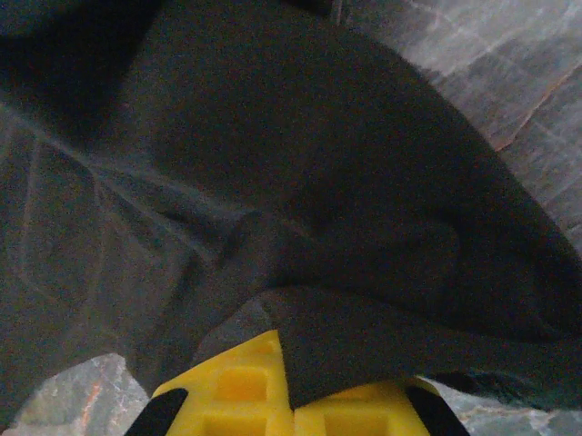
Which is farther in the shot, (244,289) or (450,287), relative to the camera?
(244,289)

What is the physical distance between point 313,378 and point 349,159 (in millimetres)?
47

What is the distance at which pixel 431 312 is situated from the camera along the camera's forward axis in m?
0.082

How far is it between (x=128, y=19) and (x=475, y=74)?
0.089 meters

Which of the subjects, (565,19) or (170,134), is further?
(170,134)

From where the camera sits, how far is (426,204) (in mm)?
79

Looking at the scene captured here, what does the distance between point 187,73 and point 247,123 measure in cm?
2.1

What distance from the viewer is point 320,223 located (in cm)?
8.8

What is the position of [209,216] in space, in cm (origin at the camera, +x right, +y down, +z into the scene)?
(-2.6, 0.0, 11.1)

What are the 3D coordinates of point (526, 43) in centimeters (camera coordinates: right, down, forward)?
(4.2, -3.1, 6.4)

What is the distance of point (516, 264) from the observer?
0.243 ft

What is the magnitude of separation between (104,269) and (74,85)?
0.263 ft

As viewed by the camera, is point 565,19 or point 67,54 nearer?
point 565,19

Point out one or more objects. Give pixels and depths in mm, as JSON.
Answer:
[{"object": "black t-shirt", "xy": [300, 163], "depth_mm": 85}]

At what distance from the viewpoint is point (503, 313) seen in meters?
0.076

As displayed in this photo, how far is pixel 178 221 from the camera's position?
11.7 centimetres

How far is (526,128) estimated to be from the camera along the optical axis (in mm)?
67

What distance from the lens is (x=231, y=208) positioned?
0.098m
